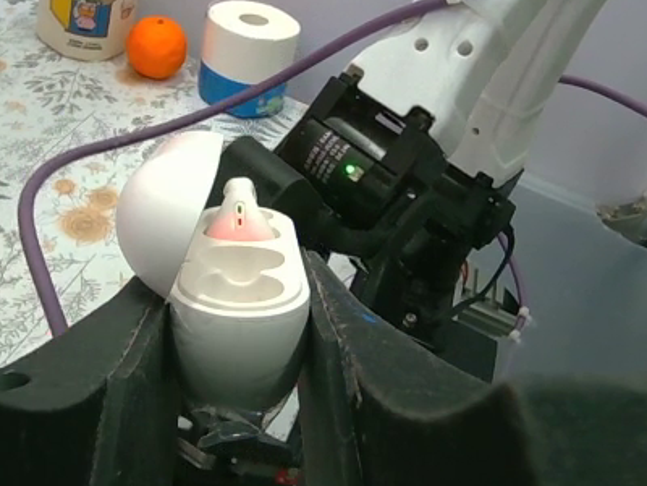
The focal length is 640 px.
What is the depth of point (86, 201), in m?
0.592
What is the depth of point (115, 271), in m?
0.532
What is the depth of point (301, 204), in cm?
27.8
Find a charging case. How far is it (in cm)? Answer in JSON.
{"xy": [238, 294], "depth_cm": 10.0}
